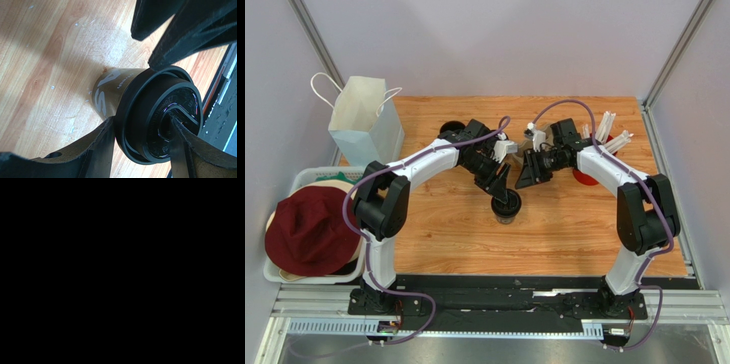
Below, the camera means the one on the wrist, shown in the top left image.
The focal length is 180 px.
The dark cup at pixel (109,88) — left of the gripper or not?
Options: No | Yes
Yes

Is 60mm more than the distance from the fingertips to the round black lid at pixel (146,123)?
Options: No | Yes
Yes

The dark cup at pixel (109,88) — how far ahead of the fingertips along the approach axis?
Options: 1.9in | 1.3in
1.3in

